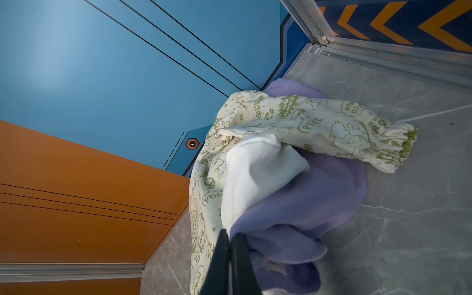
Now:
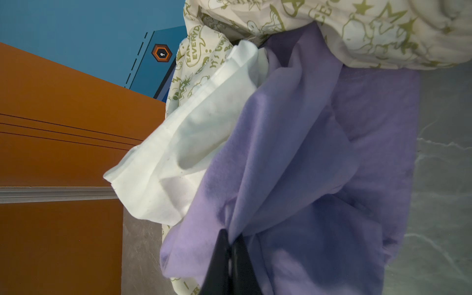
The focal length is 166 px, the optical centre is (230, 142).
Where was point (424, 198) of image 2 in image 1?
[396, 254]
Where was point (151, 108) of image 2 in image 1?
[179, 183]
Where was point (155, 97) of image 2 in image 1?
[183, 175]
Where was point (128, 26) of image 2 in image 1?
[172, 130]
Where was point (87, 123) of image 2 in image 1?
[127, 199]
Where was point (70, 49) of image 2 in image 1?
[132, 147]
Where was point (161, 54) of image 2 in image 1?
[192, 144]
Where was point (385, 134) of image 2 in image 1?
[356, 203]
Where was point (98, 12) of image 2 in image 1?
[155, 125]
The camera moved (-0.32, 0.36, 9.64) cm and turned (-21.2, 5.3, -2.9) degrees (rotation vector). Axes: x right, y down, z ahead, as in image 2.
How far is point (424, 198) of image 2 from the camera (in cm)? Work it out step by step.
In image 1: (396, 254)
Lens distortion: small, but non-square pixels can throw off triangulation
Depth by eye ~ 14.8 cm
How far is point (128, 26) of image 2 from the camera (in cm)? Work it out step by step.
In image 1: (172, 130)
Lens distortion: small, but non-square pixels can throw off triangulation
Depth by eye ~ 34.8 cm
